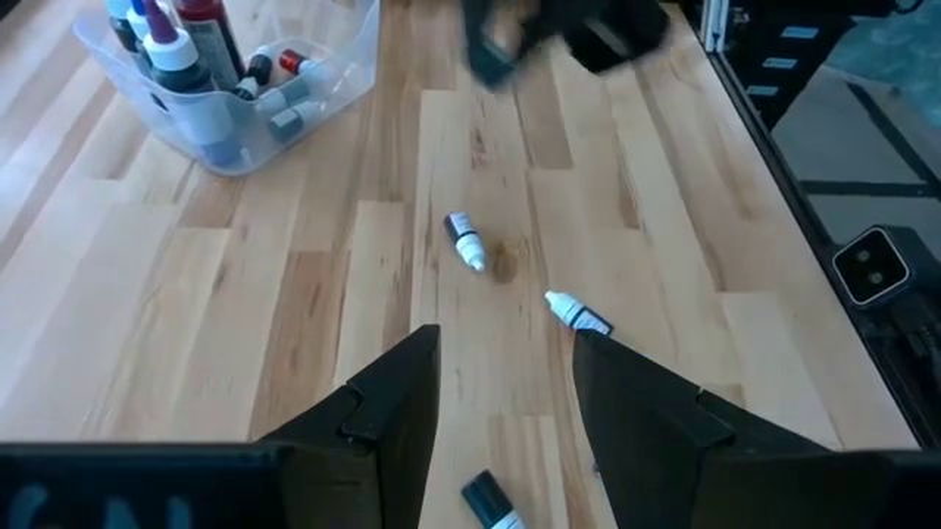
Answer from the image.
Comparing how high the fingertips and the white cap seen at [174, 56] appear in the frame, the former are lower.
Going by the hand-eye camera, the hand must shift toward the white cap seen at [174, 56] up.
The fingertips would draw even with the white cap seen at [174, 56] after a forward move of 9 inches.
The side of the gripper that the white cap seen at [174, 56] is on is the left.
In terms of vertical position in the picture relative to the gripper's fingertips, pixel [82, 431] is further down.
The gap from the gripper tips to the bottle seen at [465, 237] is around 9 inches.
